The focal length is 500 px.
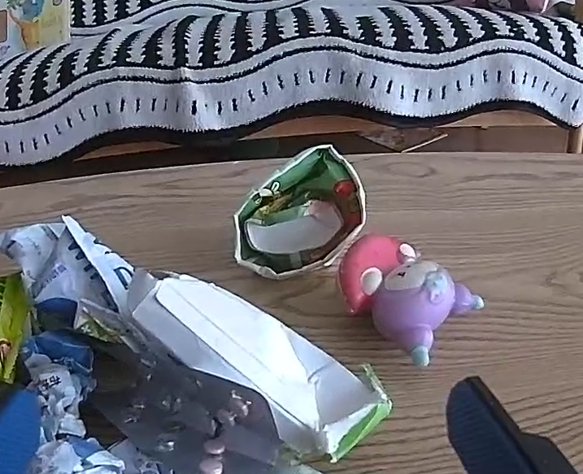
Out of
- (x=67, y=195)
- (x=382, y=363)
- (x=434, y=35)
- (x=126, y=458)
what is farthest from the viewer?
(x=434, y=35)

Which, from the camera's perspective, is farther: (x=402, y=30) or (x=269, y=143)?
(x=269, y=143)

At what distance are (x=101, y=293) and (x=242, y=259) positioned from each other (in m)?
0.101

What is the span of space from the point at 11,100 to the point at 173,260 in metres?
0.789

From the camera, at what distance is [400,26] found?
904mm

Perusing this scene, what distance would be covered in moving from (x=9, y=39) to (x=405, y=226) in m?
1.368

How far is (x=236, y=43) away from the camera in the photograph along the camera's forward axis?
90.3 centimetres

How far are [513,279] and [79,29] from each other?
1358mm

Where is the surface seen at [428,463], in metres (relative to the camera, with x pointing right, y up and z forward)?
(0.064, -0.101, 0.204)

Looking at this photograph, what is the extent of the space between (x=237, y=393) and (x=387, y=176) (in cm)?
28.9

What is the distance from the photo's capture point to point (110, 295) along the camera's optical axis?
233mm

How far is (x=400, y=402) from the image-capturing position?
0.236 m

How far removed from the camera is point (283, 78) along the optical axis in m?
0.904

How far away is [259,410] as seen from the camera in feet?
0.605

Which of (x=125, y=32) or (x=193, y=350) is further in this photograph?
(x=125, y=32)

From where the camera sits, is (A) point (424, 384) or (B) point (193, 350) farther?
(A) point (424, 384)

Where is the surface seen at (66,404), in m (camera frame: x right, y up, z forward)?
(-0.100, -0.075, 0.198)

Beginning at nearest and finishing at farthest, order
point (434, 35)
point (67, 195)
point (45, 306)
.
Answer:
1. point (45, 306)
2. point (67, 195)
3. point (434, 35)

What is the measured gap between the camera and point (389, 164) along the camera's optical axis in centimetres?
45.2

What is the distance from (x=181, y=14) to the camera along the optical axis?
1258 mm

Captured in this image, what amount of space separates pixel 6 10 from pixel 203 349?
4.824 ft

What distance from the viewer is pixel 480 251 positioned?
0.335 meters

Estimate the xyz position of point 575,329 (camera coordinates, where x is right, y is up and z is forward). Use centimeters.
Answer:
(17.3, -5.4, 26.5)
